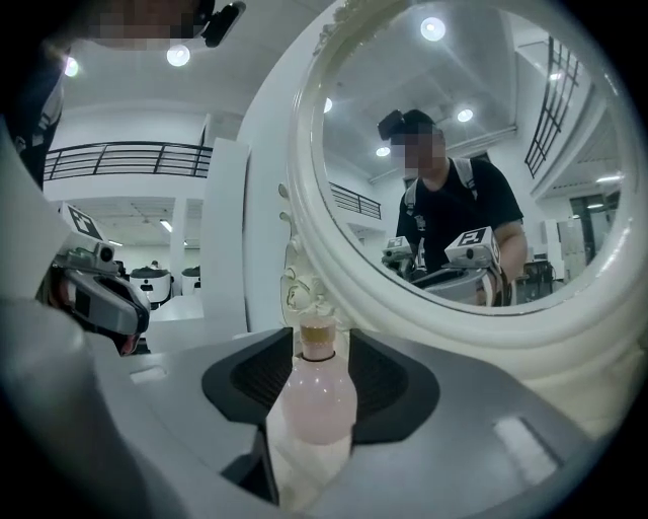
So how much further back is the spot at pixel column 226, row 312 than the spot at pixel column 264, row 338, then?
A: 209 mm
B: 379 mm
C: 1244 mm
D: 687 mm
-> D
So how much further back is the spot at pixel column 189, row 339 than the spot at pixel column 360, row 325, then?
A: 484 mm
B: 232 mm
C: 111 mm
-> A
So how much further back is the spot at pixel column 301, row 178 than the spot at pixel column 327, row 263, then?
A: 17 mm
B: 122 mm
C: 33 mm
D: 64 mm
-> D
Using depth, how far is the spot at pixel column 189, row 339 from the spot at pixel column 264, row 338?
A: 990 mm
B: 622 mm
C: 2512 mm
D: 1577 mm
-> A
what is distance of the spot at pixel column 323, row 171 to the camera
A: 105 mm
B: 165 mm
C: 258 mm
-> C
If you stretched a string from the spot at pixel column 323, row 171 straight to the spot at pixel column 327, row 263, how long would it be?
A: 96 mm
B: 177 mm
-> B
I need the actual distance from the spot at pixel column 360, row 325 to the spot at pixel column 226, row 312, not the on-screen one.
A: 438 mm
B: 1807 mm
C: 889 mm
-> C
